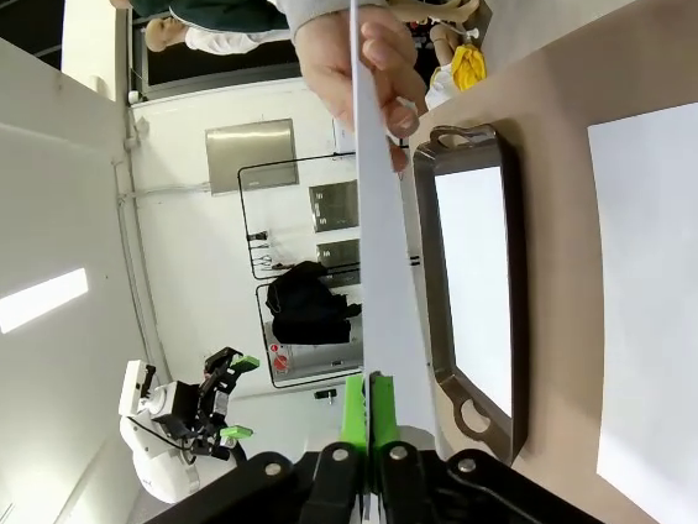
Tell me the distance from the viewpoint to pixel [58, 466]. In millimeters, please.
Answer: 2236 millimeters from the camera.
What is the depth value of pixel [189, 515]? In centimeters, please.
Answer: It's roughly 8.8 centimeters from the lens.
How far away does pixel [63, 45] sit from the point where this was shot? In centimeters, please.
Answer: 345.3 centimeters, roughly.
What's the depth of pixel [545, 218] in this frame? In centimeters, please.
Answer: Pixel [545, 218] sits about 37.9 centimeters away.
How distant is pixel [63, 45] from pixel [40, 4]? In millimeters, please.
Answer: Close to 619 millimeters.
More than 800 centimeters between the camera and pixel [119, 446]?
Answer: No.
